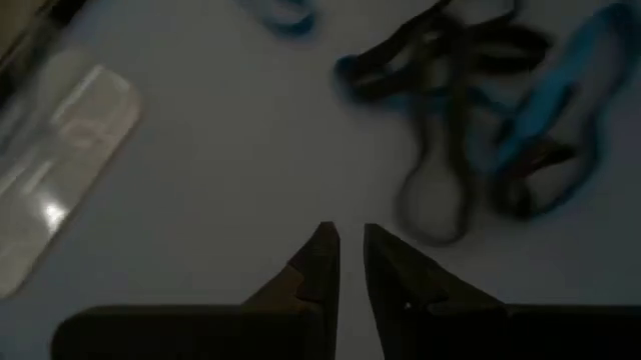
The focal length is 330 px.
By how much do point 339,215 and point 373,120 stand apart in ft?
0.252

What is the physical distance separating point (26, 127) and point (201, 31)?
20.6 cm

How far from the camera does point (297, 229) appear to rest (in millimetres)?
243

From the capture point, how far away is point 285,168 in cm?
25.5

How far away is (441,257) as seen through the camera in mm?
218

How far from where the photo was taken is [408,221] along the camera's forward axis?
226 millimetres

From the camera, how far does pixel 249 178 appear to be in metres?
0.260

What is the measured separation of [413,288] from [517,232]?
0.184 meters

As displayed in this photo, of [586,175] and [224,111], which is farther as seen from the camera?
[224,111]

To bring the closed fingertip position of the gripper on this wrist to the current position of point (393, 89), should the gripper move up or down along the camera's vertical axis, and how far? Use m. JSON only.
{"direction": "up", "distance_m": 0.084}

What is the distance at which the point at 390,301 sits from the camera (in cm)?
7.7

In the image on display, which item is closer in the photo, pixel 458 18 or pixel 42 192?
pixel 458 18

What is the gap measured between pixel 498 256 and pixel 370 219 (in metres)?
0.087

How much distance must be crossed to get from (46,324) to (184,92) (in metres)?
0.231

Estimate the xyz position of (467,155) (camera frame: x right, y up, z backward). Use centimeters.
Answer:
(9.9, 1.9, -22.1)

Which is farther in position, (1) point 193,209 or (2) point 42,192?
(2) point 42,192

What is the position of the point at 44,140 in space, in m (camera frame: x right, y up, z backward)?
(-0.273, 0.042, -0.315)

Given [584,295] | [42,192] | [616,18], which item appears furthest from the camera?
[42,192]

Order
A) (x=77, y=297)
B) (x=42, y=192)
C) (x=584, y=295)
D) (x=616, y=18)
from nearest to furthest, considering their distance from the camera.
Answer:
1. (x=584, y=295)
2. (x=616, y=18)
3. (x=77, y=297)
4. (x=42, y=192)

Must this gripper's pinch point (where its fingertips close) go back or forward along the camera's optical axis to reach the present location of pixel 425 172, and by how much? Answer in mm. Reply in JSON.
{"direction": "forward", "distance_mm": 120}

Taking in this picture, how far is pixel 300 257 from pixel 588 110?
9.43 inches

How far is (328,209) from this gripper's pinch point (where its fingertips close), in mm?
132

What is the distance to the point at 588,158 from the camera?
0.686 ft

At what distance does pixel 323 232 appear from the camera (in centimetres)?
9.5

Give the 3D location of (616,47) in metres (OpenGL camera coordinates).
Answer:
(0.201, 0.093, -0.220)

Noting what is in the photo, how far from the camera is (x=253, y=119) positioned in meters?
0.271

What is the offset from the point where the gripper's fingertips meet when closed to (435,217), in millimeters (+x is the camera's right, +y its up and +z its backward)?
(67, -5, -113)
